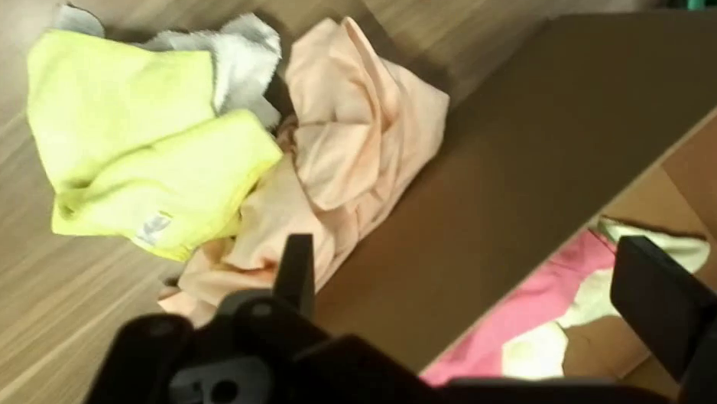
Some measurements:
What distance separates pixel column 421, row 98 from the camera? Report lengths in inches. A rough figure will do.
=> about 17 inches
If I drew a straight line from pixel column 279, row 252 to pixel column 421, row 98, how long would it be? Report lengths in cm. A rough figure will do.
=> about 16 centimeters
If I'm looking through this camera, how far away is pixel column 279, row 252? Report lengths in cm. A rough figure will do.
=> about 42 centimeters
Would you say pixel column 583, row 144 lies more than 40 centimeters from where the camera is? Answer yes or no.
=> no
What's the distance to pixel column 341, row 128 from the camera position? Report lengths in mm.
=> about 397 millimeters
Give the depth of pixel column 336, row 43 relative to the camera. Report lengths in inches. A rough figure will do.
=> about 17 inches
